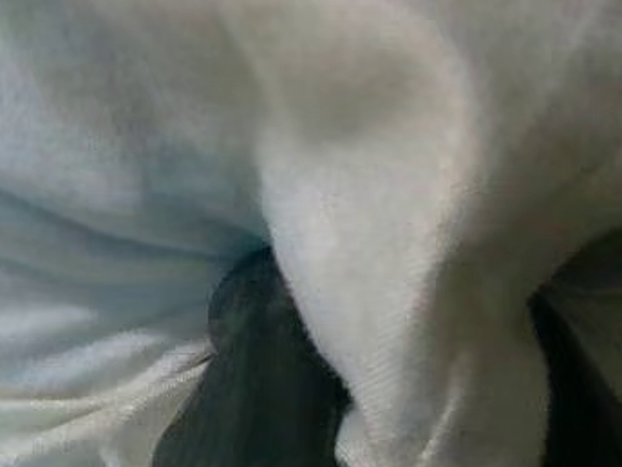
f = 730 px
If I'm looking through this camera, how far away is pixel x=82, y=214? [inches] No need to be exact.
It's about 3 inches away.
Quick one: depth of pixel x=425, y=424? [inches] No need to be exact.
Its depth is about 2 inches.
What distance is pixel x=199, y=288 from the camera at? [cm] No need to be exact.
Around 9 centimeters.
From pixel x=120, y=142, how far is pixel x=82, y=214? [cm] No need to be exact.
That's roughly 1 centimeter.
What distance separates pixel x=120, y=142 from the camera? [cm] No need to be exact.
Roughly 7 centimeters from the viewpoint.
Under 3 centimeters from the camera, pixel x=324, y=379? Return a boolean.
false
